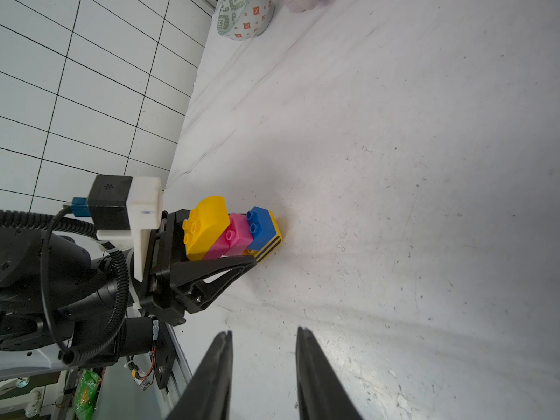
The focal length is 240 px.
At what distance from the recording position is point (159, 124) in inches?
25.39

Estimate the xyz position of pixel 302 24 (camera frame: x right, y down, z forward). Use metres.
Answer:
(0.029, -0.231, 0.318)

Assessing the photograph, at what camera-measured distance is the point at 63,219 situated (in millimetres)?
174

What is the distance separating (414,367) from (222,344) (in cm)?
14.0

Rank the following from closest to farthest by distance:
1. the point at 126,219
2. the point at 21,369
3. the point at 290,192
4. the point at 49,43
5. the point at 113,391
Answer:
the point at 126,219 < the point at 290,192 < the point at 21,369 < the point at 49,43 < the point at 113,391

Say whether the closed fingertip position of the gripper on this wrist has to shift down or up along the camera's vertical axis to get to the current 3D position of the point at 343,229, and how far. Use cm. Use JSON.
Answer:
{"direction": "up", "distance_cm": 3.5}

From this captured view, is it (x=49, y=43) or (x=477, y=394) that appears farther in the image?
(x=49, y=43)

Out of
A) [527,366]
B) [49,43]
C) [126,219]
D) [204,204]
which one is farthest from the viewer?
[49,43]

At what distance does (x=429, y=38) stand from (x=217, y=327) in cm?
36.9

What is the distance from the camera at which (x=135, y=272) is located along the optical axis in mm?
200

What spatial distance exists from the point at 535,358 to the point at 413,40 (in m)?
0.214

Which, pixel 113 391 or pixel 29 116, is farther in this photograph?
pixel 113 391

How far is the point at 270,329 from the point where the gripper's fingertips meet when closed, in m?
0.172

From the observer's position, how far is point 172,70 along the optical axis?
2.096ft

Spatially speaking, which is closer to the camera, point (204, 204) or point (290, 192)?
point (204, 204)

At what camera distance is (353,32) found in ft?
0.826

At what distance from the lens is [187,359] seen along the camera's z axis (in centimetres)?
36.4

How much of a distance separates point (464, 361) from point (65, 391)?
5.268 feet

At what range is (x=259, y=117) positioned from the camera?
1.149 ft

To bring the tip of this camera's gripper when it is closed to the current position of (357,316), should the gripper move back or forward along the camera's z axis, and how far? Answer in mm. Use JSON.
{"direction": "forward", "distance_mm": 96}

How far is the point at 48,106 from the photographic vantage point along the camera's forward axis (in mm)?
497

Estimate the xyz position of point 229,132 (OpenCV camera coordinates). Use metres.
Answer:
(-0.091, -0.127, 0.411)

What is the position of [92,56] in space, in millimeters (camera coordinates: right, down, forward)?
(-450, -342, 529)

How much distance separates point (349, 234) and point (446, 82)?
12.5 centimetres

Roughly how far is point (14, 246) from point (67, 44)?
1.866 ft

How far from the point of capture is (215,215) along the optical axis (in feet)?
0.718

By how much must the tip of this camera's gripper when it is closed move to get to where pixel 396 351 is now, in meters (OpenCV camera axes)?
(0.086, 0.039, 0.073)
